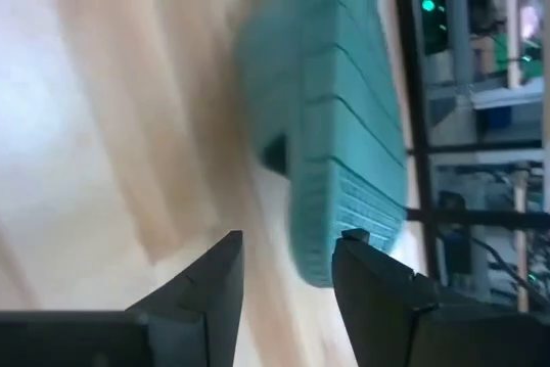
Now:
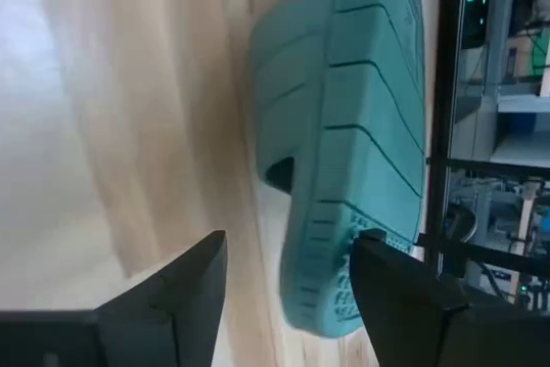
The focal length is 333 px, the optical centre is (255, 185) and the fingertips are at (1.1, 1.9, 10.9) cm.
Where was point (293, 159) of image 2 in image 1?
[284, 136]
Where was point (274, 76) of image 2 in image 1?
[260, 72]
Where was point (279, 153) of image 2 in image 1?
[271, 133]
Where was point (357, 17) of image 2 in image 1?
[322, 13]
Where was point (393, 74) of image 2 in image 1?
[360, 59]
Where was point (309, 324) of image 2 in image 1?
[322, 279]
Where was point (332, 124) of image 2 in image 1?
[312, 96]
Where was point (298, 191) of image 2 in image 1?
[293, 168]
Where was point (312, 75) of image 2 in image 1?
[291, 62]
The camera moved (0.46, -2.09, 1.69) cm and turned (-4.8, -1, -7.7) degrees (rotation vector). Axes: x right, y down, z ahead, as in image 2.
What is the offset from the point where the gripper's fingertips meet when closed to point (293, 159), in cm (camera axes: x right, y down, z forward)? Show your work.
In image 1: (284, 136)
Lens distortion: small
Without the rotation = (284, 136) rotated by (4.8, 1, 7.7) degrees = (299, 112)
Parallax in y = 112 - 159 = -47 px
Pixels from centre = 112 - 185 = -73 px
Depth = (focal length * move down - pixels from centre * move ahead) / parallax = (333 * (-2.09) - (-73) * 1.69) / (-47) = (-695.97 - (-123.37)) / (-47) = -572.6 / (-47) = 12.2 cm
Right of the camera = (x - centre x) * depth / focal length = (293 - 255) * 12.2 / 333 = 1.4 cm
Down from the camera = (y - centre y) * depth / focal length = (159 - 185) * 12.2 / 333 = -1.0 cm
From the fingertips = (right, down, depth) - fingertips = (1.4, -1.0, 12.2) - (1.1, 1.9, 10.9) = (0.3, -2.9, 1.3) cm
Between the fingers? no
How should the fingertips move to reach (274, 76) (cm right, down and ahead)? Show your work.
In image 1: (260, 72)
Lens distortion: small
Without the rotation = (260, 72) rotated by (4.8, 1, 7.7) degrees = (284, 42)
Parallax in y = 42 - 76 = -34 px
Pixels from centre = 42 - 185 = -143 px
Depth = (focal length * move down - pixels from centre * move ahead) / parallax = (333 * (-2.09) - (-143) * 1.69) / (-34) = (-695.97 - (-241.67)) / (-34) = -454.3 / (-34) = 13.4 cm
Right of the camera = (x - centre x) * depth / focal length = (274 - 255) * 13.4 / 333 = 0.8 cm
Down from the camera = (y - centre y) * depth / focal length = (76 - 185) * 13.4 / 333 = -4.4 cm
From the fingertips = (right, down, depth) - fingertips = (0.8, -4.4, 13.4) - (1.1, 1.9, 10.9) = (-0.3, -6.3, 2.5) cm
Between the fingers? no
